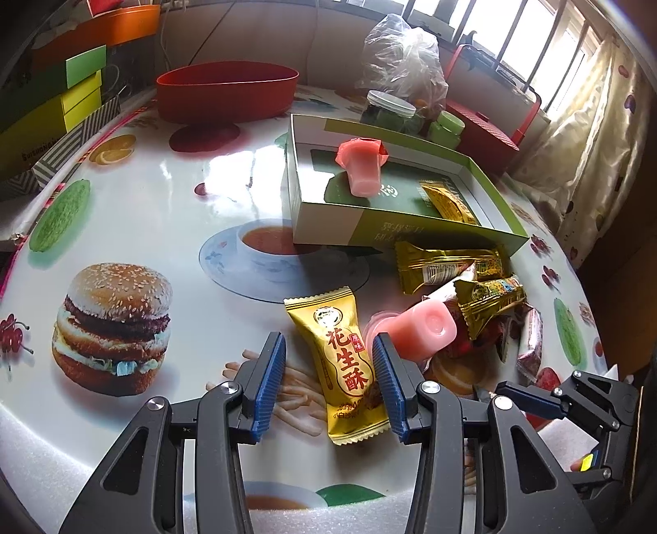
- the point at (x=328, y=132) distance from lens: 23.8cm
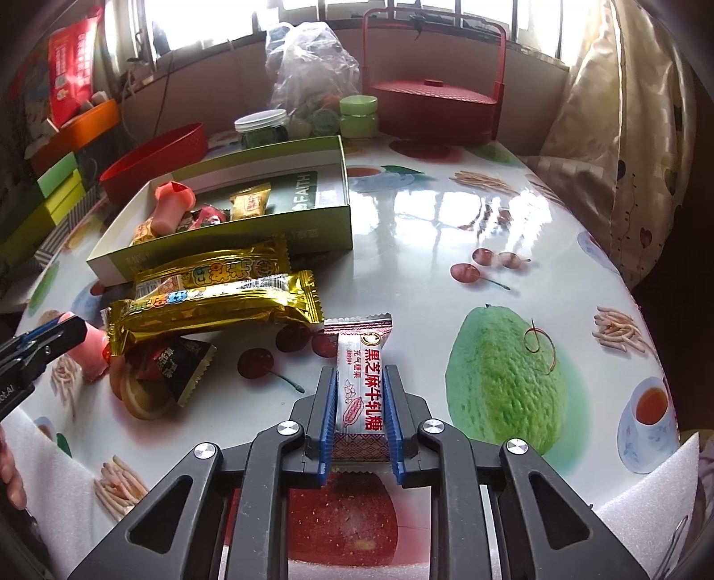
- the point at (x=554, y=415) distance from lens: 10.8cm
